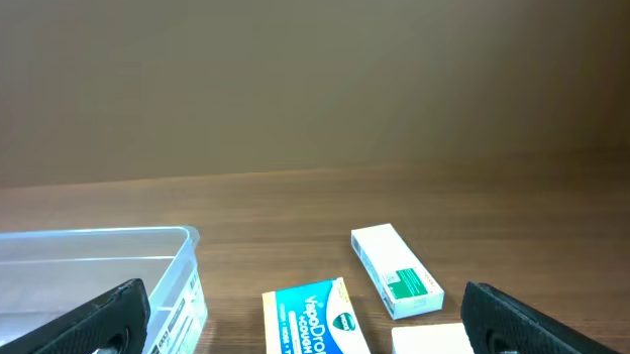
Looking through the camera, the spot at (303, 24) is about 0.53 m away.
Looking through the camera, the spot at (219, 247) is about 0.43 m away.
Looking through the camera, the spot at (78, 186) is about 0.66 m away.
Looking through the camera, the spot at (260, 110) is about 0.59 m away.
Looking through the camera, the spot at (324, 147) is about 0.62 m away.
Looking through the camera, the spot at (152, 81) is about 0.57 m away.
